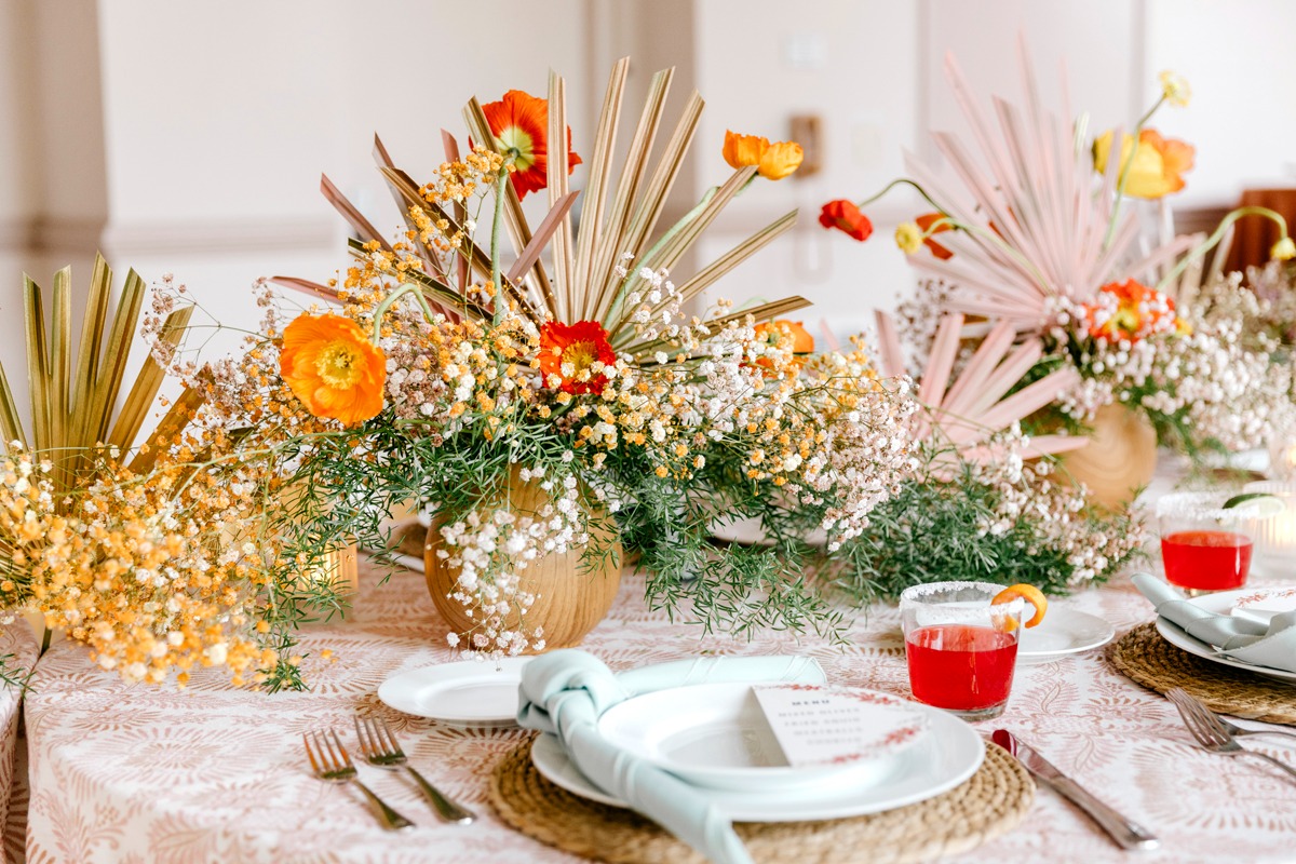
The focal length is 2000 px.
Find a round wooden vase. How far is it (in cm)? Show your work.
Pixel: (540, 579)
Edge pixels: (423, 569), (616, 590)
Span in the image = sqrt((616 - 423)^2 + (590 - 569)^2) = 194 px
Actual span: about 14.3 cm
Distance = focal length * actual span / span in the image = 2000 * 14.3 / 194 = 147.4 cm
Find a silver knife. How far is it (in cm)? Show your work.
Pixel: (1077, 794)
Edge pixels: (994, 732), (1155, 848)
Span in the image = sqrt((1155 - 994)^2 + (848 - 732)^2) = 198 px
Actual span: about 11.7 cm
Distance = focal length * actual span / span in the image = 2000 * 11.7 / 198 = 118.2 cm
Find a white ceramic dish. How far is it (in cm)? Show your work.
Pixel: (819, 800)
Edge pixels: (551, 781), (979, 766)
Span in the image = sqrt((979 - 551)^2 + (781 - 766)^2) = 428 px
Actual span: about 25.0 cm
Distance = focal length * actual span / span in the image = 2000 * 25.0 / 428 = 116.8 cm
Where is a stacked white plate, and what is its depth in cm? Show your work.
Pixel: (757, 761)
Edge pixels: (536, 742), (983, 758)
Span in the image = sqrt((983 - 536)^2 + (758 - 742)^2) = 447 px
Actual span: about 26.9 cm
Distance = focal length * actual span / span in the image = 2000 * 26.9 / 447 = 120.4 cm
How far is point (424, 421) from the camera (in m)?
1.413
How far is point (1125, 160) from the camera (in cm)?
194.8
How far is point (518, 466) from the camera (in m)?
1.446
